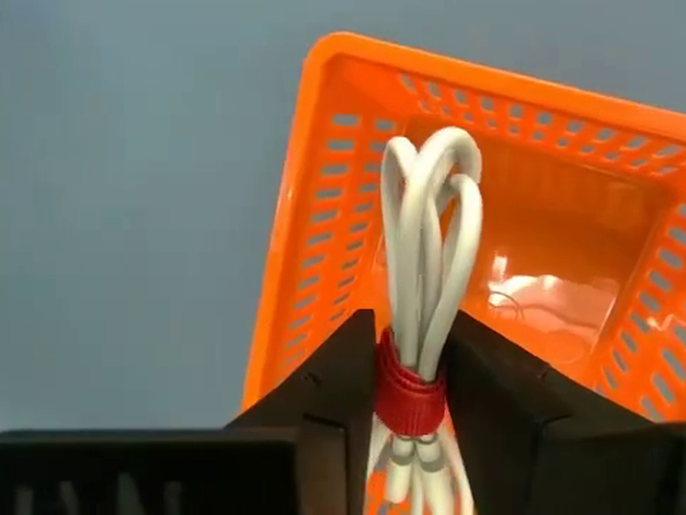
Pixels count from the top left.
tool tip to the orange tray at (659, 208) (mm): 90
